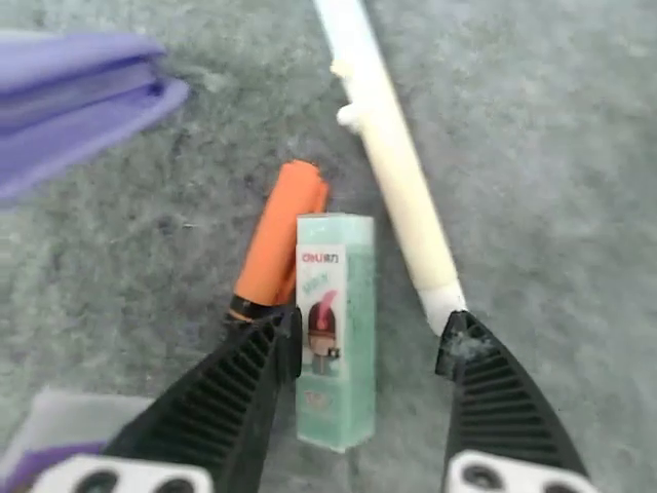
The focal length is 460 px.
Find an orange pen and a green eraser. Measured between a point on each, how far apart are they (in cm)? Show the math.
Orange pen: pixel (277, 247), depth ~ 12.7 cm
Green eraser: pixel (334, 329), depth ~ 12.2 cm
Difference in the image plane ~ 2.7 cm
Depth difference = 12.7 - 12.2 = 0.5 cm
Straight-line distance = sqrt(difference in the image plane**2 + depth difference**2) = sqrt(2.7**2 + 0.5**2) = 2.7 cm
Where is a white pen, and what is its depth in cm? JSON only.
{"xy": [396, 175], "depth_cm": 12.8}
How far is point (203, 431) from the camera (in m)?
0.09
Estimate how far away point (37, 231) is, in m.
0.14
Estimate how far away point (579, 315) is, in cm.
13.1
